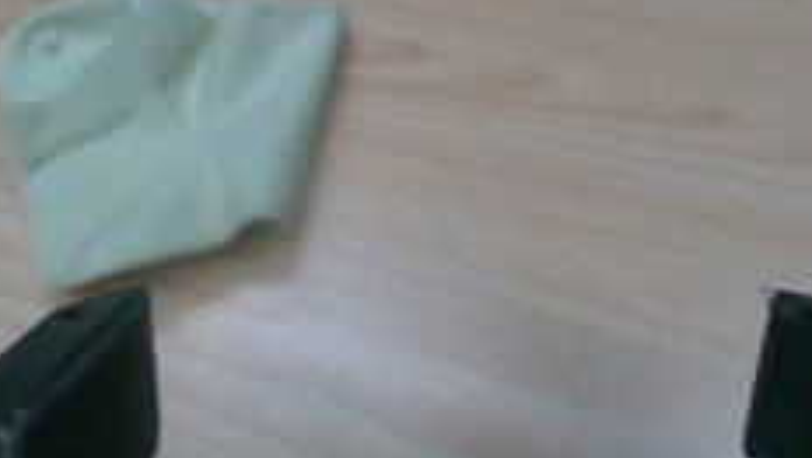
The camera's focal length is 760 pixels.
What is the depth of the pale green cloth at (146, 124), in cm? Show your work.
Real size ≈ 9.0 cm
Endpoints: (14, 155), (331, 81)
Size in pixels = √((331 − 14)² + (155 − 81)²) = 326 px
Depth = focal length × real size ÷ size in pixels = 760 × 9.0 ÷ 326 = 21.0 cm
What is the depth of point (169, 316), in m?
0.185
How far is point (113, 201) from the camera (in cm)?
19.7
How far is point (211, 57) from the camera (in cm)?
21.7
